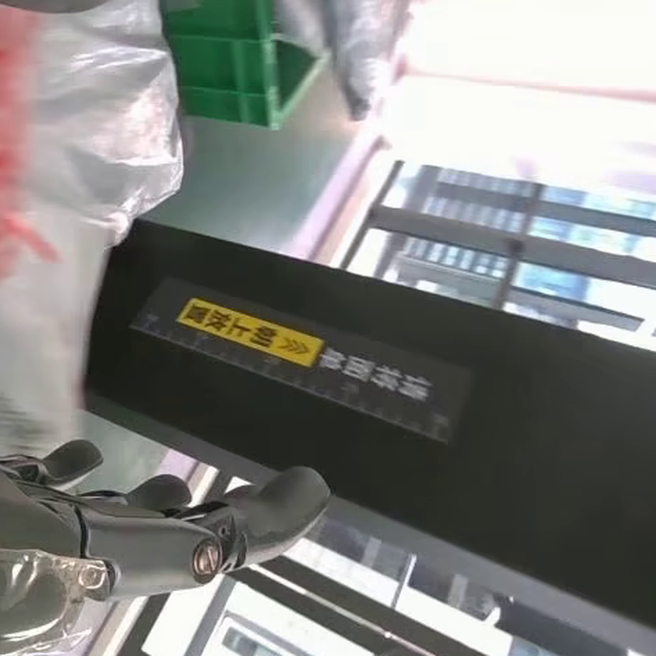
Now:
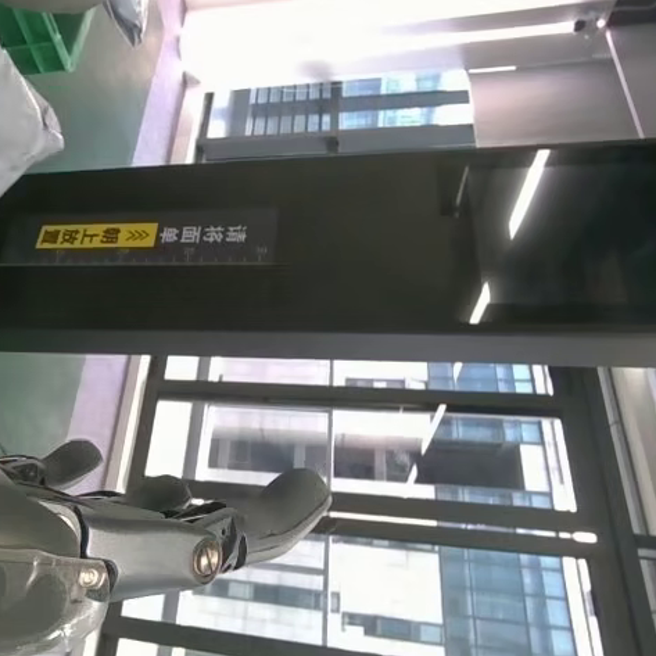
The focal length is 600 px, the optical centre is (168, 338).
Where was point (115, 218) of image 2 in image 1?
[276, 317]
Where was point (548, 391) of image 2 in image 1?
out of view
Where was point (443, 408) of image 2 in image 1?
hidden
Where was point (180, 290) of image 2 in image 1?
[325, 432]
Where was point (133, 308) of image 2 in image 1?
[263, 433]
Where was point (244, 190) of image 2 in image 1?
[438, 336]
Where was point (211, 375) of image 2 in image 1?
hidden
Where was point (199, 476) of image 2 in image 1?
hidden
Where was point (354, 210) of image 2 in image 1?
[577, 410]
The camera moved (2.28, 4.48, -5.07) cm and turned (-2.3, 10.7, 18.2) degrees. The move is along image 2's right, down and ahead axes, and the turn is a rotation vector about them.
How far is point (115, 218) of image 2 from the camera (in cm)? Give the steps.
Same point in image 1: (276, 317)
Lens distortion: small
Without the rotation = (276, 317) rotated by (2.3, -10.7, -18.2) degrees = (149, 279)
Shift in y = 279 - 218 = 61 px
Pixels from centre = 279 - 338 = -59 px
Depth = (focal length * move down - pixels from centre * move ahead) / shift = (600 * 4.48 - (-59) * (-5.07)) / 61 = (2688 - 299.13) / 61 = 2388.87 / 61 = 39.2 cm
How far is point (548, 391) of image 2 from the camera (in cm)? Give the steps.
Same point in image 1: out of view, so can't triangulate
Depth by eye ≈ 201.7 cm
